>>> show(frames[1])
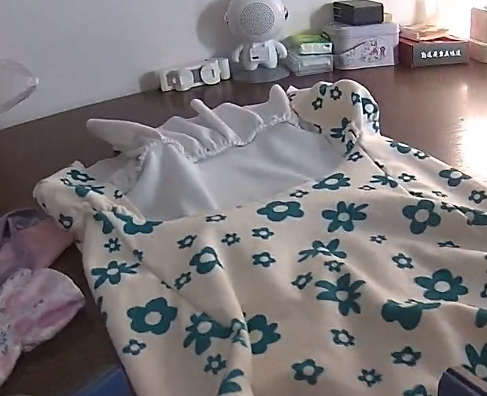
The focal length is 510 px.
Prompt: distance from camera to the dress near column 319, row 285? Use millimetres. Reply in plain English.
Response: The depth is 292 mm.

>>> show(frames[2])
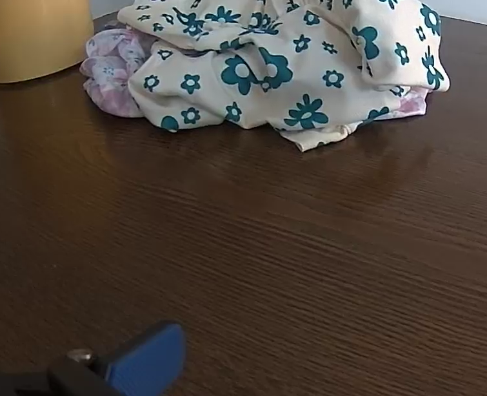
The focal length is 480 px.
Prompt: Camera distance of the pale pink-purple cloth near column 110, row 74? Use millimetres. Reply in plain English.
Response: That's 377 mm.

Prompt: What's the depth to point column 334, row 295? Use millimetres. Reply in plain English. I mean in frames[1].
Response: It's 282 mm away.

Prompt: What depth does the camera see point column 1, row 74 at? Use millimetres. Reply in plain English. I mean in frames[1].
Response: Approximately 589 mm.

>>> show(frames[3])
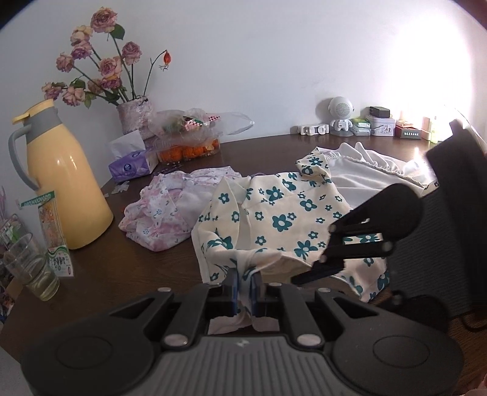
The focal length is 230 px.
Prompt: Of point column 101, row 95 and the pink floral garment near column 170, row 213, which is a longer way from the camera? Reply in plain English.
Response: I'd go with point column 101, row 95.

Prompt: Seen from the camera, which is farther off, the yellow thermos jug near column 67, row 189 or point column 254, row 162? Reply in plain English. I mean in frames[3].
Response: Probably point column 254, row 162.

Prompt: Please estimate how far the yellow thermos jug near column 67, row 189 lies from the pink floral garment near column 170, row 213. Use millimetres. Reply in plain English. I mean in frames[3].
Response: Approximately 230 mm.

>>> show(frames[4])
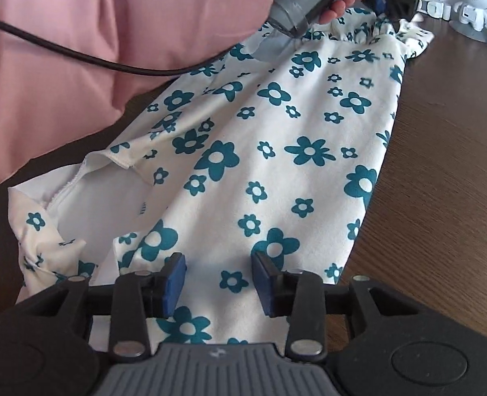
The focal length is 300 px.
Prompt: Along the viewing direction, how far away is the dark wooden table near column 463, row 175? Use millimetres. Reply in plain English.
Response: 189 mm, roughly.

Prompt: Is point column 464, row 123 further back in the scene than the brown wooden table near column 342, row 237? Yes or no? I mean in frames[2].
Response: Yes.

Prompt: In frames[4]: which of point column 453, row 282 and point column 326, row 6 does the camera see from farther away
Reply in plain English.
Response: Looks like point column 326, row 6.

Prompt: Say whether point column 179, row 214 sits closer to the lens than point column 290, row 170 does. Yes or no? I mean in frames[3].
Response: Yes.

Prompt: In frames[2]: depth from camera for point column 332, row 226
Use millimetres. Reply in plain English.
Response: Somewhere near 251 mm.

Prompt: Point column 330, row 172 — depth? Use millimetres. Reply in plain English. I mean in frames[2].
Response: Depth: 296 mm.

